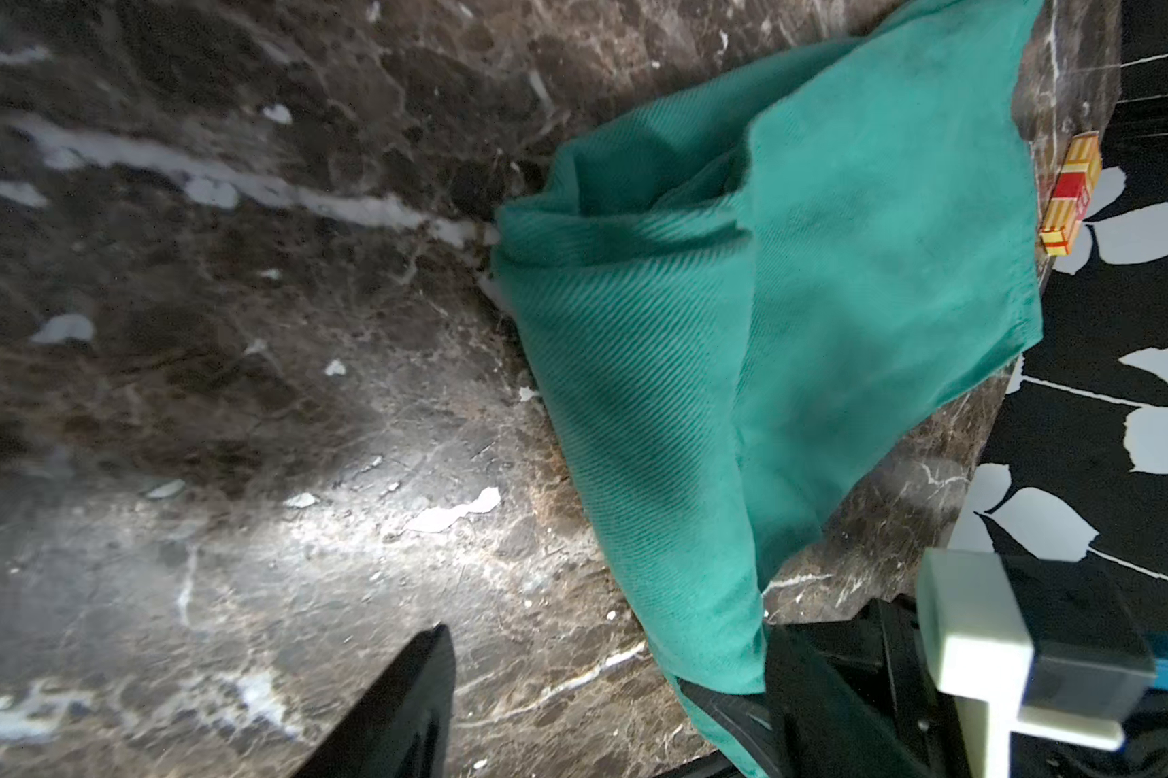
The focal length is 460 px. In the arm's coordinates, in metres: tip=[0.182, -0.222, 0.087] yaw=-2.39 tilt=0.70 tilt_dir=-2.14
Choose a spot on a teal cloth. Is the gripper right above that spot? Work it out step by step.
Teal cloth: at (846, 301)
Spot straight below the gripper: (477, 504)
Gap right in the image ≈ 0.175 m
Gap up in the image ≈ 0.051 m
Image right, in the arm's axes = (cos(yaw), sin(yaw)) = (cos(-2.39), sin(-2.39)) = (-0.731, -0.683)
Image up, in the arm's axes = (-sin(yaw), cos(yaw)) = (0.683, -0.731)
Move = gap right · image right + gap up · image up = 0.175 · (-0.731, -0.683) + 0.051 · (0.683, -0.731) = (-0.093, -0.157) m
Goal = tip + move = (0.182, -0.222) + (-0.093, -0.157) = (0.089, -0.379) m
Distance to move = √((-0.093)² + (-0.157)²) = 0.182 m
Lined up (within 0.02 m)? 0.182 ≥ 0.02, so no
